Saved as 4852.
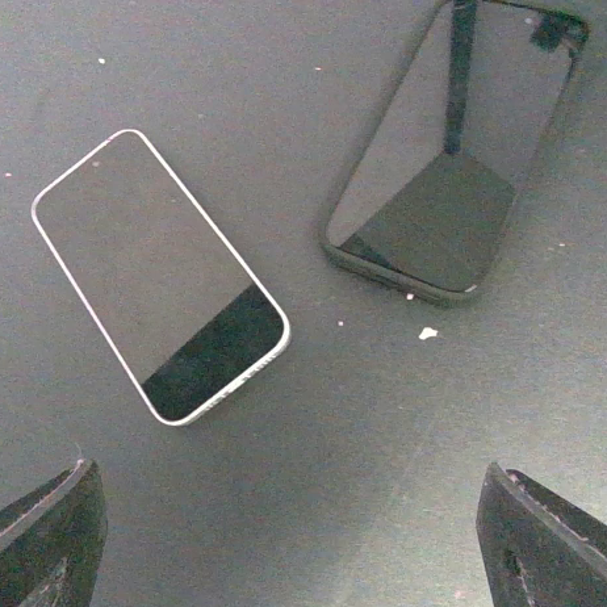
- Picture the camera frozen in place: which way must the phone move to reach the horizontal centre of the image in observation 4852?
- right
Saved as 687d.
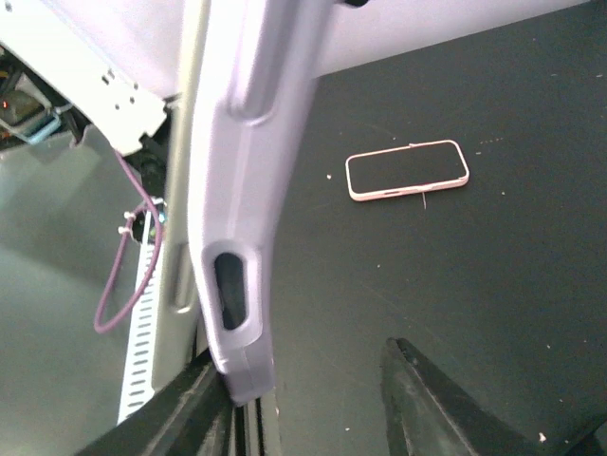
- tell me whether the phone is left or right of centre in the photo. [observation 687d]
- right
